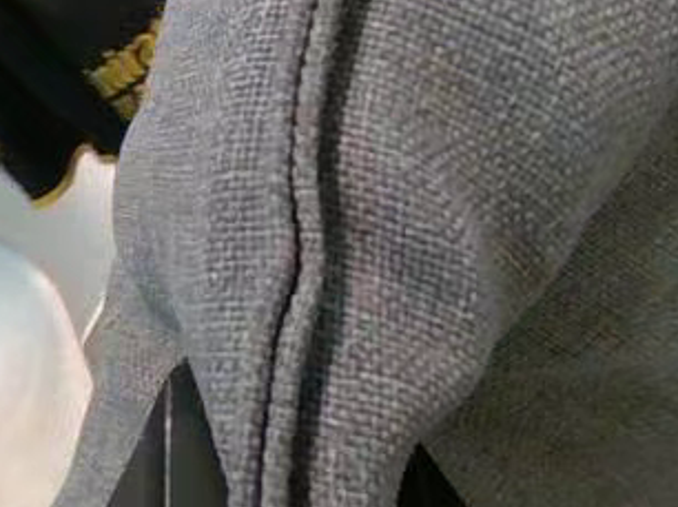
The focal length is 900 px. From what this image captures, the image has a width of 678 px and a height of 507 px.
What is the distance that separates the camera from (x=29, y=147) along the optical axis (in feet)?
2.703

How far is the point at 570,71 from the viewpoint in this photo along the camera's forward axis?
8.2 centimetres

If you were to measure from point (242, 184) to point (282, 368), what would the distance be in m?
0.016

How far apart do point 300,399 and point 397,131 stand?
0.023 metres

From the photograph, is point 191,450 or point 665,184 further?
point 665,184

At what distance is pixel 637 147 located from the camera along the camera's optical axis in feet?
0.296

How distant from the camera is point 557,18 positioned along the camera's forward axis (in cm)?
8.1

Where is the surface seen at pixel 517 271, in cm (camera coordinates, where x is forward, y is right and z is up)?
(8.5, 1.5, -0.2)

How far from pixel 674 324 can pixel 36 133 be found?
0.779m

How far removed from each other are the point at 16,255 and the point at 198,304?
926 mm

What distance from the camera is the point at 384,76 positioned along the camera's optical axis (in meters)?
0.076

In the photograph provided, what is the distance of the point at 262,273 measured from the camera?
7.1 centimetres

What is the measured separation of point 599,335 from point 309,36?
0.059 meters

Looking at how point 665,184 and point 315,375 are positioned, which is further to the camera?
point 665,184

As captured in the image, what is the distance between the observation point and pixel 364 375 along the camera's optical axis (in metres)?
0.070

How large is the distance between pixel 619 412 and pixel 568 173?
5.2 centimetres

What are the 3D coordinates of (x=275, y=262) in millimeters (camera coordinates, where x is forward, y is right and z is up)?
(71, -5, -1)

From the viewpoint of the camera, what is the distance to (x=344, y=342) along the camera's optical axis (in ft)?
0.231

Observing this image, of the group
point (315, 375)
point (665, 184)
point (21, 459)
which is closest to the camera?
point (315, 375)

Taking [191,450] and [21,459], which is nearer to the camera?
[191,450]

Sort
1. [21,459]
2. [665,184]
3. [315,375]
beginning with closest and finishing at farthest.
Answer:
[315,375]
[665,184]
[21,459]

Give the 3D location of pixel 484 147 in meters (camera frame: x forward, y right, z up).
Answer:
(0.079, 0.012, 0.009)

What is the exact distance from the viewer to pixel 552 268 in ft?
0.291
